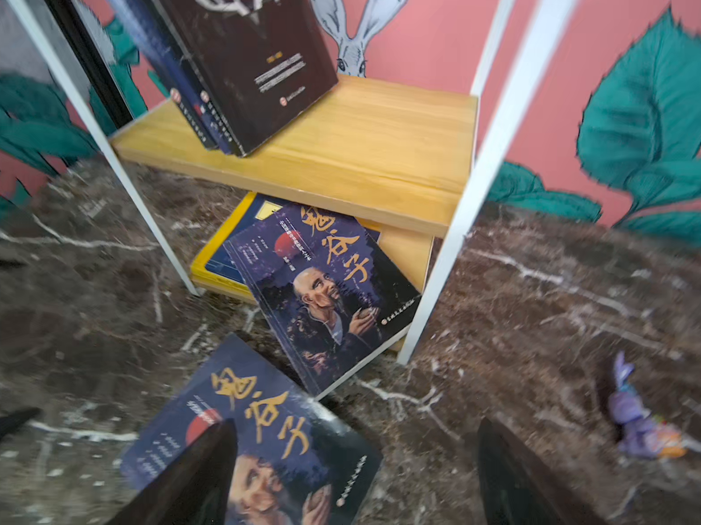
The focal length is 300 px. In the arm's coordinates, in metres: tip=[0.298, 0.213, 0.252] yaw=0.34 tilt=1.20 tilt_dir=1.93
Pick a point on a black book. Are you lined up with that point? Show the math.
Black book: at (248, 36)
Going straight down, the gripper lands at: (363, 512)
Offset right in the picture ≈ -0.082 m
Offset up in the picture ≈ 0.248 m
Picture right, in the arm's axes = (cos(yaw), sin(yaw)) = (cos(0.34), sin(0.34)) = (0.943, 0.333)
Picture up, in the arm's axes = (-sin(yaw), cos(yaw)) = (-0.333, 0.943)
Move = offset right · picture right + offset up · picture up = -0.082 · (0.943, 0.333) + 0.248 · (-0.333, 0.943) = (-0.160, 0.207) m
Goal = tip + move = (0.298, 0.213) + (-0.160, 0.207) = (0.138, 0.420) m
Length of the move = √((-0.160)² + 0.207²) = 0.262 m
Lined up (within 0.02 m)? 0.262 ≥ 0.02, so no
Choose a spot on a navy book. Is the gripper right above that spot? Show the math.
Navy book: at (338, 301)
Going straight down, the gripper lands at: (363, 512)
Offset right in the picture ≈ -0.024 m
Offset up in the picture ≈ 0.162 m
Picture right, in the arm's axes = (cos(yaw), sin(yaw)) = (cos(0.34), sin(0.34)) = (0.943, 0.333)
Picture up, in the arm's axes = (-sin(yaw), cos(yaw)) = (-0.333, 0.943)
Move = offset right · picture right + offset up · picture up = -0.024 · (0.943, 0.333) + 0.162 · (-0.333, 0.943) = (-0.077, 0.145) m
Goal = tip + move = (0.298, 0.213) + (-0.077, 0.145) = (0.221, 0.358) m
Length of the move = √((-0.077)² + 0.145²) = 0.164 m
Lined up (within 0.02 m)? 0.164 ≥ 0.02, so no
